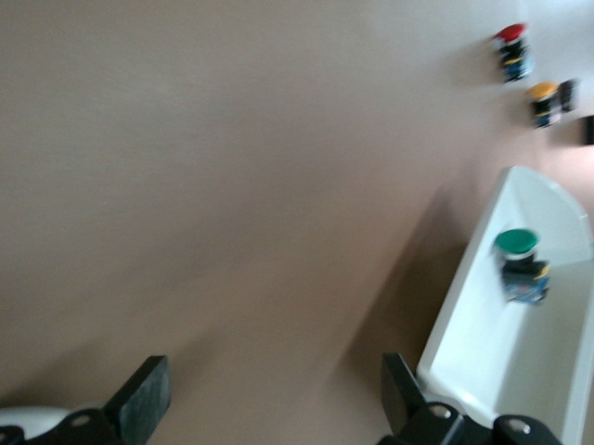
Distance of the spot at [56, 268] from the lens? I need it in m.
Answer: 0.194 m.
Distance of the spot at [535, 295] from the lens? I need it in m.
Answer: 0.417 m.
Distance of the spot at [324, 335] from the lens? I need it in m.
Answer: 0.332 m.
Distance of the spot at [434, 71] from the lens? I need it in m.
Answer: 0.444 m.
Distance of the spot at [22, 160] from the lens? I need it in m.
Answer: 0.184 m.
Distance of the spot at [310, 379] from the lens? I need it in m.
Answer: 0.322 m.
